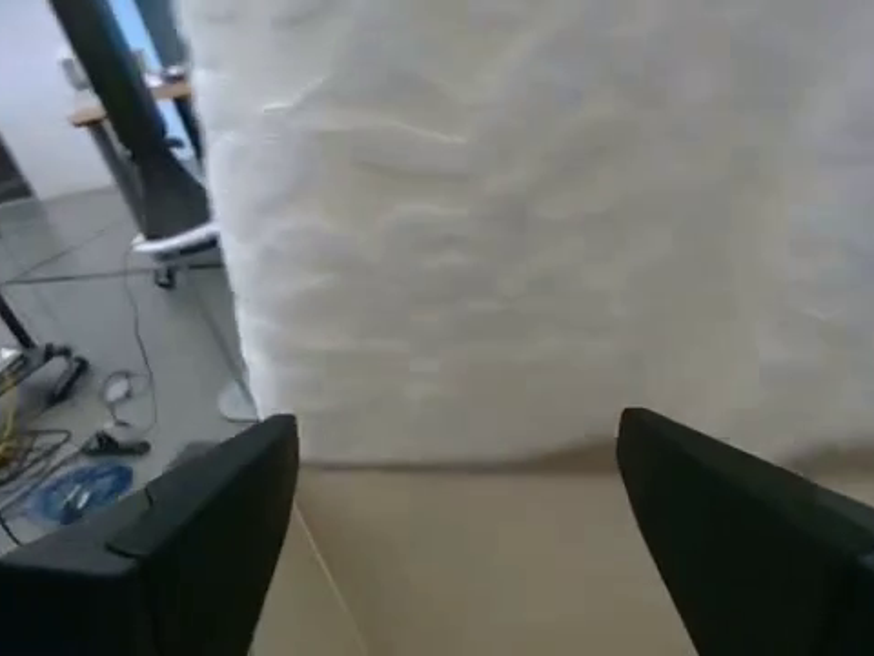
how far ahead along the gripper direction is the white cloth at pixel (670,225)
Answer:
approximately 6.3 centimetres
Based on this wrist cam shot, is the white cloth at pixel (670,225) left of where the TCP is now? True or false?
Answer:
false
